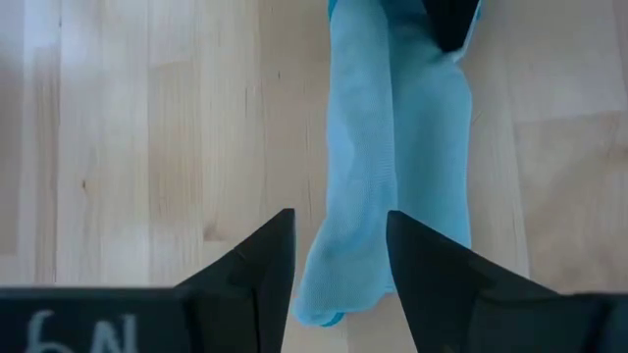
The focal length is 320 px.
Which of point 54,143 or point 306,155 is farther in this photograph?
point 54,143

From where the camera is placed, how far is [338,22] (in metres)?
0.17

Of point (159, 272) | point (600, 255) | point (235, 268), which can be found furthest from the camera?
point (159, 272)

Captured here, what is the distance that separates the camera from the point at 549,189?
0.16m

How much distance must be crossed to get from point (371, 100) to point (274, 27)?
0.10m

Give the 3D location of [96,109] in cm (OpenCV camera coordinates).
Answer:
(-17.3, -5.4, 25.2)

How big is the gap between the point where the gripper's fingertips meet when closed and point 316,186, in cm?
8.4

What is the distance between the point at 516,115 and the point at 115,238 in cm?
27.4

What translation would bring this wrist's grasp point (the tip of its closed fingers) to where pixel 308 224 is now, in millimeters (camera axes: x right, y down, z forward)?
(-13, 9, 82)

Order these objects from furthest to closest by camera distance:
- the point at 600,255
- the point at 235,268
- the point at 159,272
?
1. the point at 159,272
2. the point at 600,255
3. the point at 235,268

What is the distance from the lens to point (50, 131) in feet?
0.87

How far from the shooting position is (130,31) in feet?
0.81

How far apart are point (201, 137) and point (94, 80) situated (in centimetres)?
11.8

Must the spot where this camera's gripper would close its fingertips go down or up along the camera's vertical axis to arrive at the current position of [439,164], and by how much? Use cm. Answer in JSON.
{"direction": "up", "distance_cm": 2.5}

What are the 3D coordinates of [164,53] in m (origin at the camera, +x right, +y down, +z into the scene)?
(-0.111, -0.093, 0.237)

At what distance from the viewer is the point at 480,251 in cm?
16.2

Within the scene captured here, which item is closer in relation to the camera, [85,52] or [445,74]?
[445,74]

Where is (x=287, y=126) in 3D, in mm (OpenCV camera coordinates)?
(-16, -32, 201)

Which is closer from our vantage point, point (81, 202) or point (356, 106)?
point (356, 106)

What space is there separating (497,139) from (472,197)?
0.03 metres

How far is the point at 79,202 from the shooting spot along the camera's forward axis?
0.25 meters

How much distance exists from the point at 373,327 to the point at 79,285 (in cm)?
22.2

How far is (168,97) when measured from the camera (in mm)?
232

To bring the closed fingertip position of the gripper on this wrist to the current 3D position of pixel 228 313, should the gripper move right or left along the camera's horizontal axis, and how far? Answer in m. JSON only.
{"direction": "left", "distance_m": 0.023}

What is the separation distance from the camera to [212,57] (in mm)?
223

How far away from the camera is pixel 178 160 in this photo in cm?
22.4

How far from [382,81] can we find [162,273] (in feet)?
0.62
